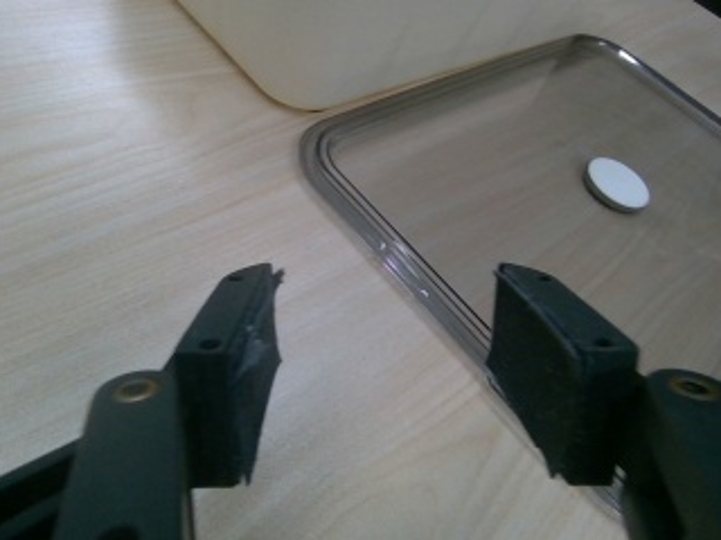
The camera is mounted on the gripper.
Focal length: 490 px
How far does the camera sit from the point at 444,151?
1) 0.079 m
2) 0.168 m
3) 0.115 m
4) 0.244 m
4) 0.244 m
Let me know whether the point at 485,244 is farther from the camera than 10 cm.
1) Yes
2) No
1) Yes
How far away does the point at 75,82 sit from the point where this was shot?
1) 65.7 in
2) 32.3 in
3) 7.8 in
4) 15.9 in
3) 7.8 in
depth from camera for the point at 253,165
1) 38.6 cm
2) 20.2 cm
2) 20.2 cm
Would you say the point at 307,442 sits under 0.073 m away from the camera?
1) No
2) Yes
1) No
